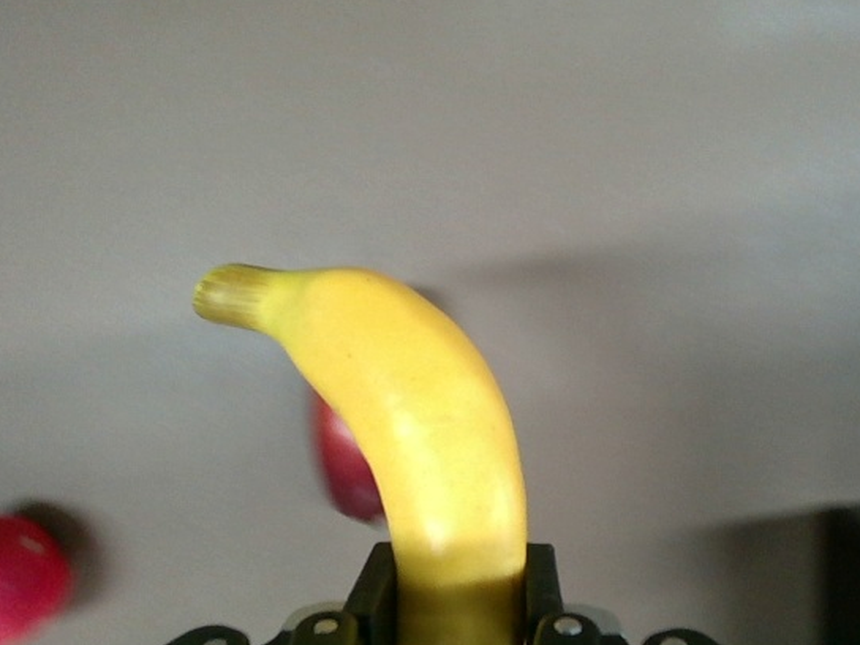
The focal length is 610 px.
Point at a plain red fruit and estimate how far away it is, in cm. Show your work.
Position in the image: (29, 566)
Endpoints: (30, 520), (30, 636)
Size in pixels = 636 - 520 = 116 px
Real size ≈ 6.4 cm
Depth = focal length * real size / size in pixels = 610 * 6.4 / 116 = 33.7 cm
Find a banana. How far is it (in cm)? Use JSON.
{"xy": [416, 392], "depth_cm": 14.1}
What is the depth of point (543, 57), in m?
0.323
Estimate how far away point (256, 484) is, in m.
0.361
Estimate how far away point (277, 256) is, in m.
0.342
